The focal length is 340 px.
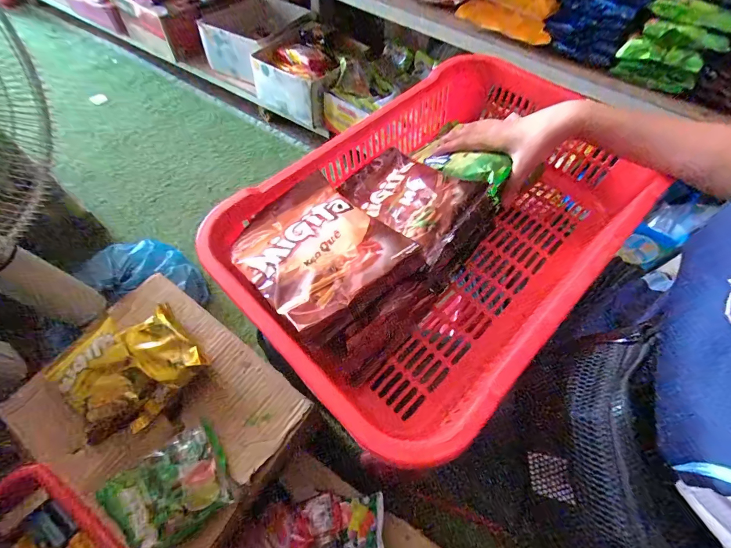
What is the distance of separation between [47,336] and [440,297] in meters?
0.765

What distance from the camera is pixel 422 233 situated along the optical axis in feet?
1.124

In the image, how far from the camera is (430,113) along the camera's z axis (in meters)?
0.480

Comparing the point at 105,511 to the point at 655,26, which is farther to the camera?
the point at 655,26

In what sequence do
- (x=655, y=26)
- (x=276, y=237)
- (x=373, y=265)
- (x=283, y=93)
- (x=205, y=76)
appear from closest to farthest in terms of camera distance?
(x=373, y=265) → (x=276, y=237) → (x=655, y=26) → (x=283, y=93) → (x=205, y=76)

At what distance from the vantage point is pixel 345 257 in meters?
0.299

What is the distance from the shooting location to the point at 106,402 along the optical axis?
50.4cm

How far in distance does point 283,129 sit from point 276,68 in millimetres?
256

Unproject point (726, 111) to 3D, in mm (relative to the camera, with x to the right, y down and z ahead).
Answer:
(626, -282, 587)

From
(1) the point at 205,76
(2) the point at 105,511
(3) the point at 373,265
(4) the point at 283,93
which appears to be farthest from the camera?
(1) the point at 205,76

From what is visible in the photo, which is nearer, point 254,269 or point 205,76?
point 254,269

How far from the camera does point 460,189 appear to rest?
14.08 inches

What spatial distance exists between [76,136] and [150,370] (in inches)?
41.55

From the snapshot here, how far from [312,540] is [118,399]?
14.42 inches

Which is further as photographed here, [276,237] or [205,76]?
[205,76]

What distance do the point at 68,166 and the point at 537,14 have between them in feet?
4.306

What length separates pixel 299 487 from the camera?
23.89 inches

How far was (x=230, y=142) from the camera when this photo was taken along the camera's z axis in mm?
1239

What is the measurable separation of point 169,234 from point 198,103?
0.578 meters

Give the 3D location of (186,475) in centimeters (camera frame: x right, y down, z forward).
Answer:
(-25.5, 28.7, 48.3)

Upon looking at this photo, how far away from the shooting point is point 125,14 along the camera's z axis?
1085mm

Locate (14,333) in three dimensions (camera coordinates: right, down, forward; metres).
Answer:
(-0.646, 0.109, 0.625)

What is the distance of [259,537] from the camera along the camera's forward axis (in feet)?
1.711
